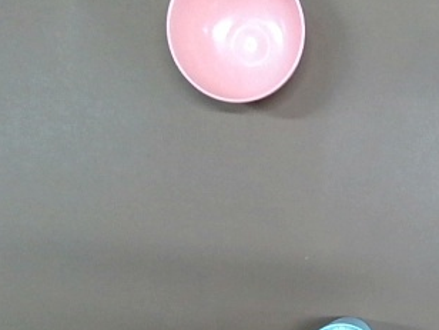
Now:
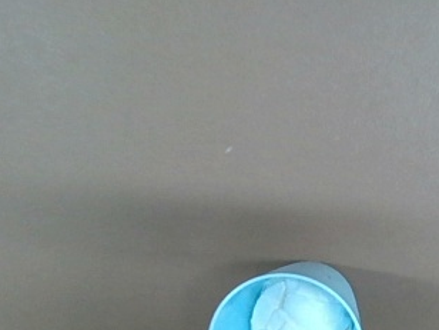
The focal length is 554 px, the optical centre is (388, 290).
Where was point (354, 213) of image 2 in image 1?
[375, 290]
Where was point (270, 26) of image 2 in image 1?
[332, 194]
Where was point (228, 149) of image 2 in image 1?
[308, 256]
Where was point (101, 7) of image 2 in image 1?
[245, 185]
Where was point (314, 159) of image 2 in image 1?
[354, 261]
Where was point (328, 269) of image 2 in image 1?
[361, 320]
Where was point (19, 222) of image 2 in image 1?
[191, 294]
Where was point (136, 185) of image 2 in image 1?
[257, 274]
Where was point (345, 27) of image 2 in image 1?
[372, 195]
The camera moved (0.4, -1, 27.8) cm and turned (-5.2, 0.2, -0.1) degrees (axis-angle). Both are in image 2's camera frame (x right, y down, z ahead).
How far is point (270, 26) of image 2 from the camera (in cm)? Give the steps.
In image 1: (332, 194)
Lens distortion: small
Corrected for the turn = (332, 194) rotated by (5.2, -0.2, 0.1) degrees = (329, 141)
Shift in y = 141 - 26 = 115 px
Pixels from centre = 141 - 290 = -149 px
Depth = (focal length * move down - pixels from centre * move ahead) / shift = (554 * (-1) - (-149) * 27.8) / 115 = (-554 - (-4142.2)) / 115 = 3588.2 / 115 = 31.2 cm
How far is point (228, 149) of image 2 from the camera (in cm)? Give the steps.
In image 1: (308, 256)
Lens distortion: small
Corrected for the turn = (308, 256) rotated by (5.2, -0.2, 0.1) degrees = (305, 205)
Shift in x = 305 - 228 = 77 px
Pixels from centre = 305 - 388 = -83 px
Depth = (focal length * move right - pixels from centre * move ahead) / shift = (554 * 0.4 - (-83) * 27.8) / 77 = (221.6 - (-2307.4)) / 77 = 2529 / 77 = 32.8 cm
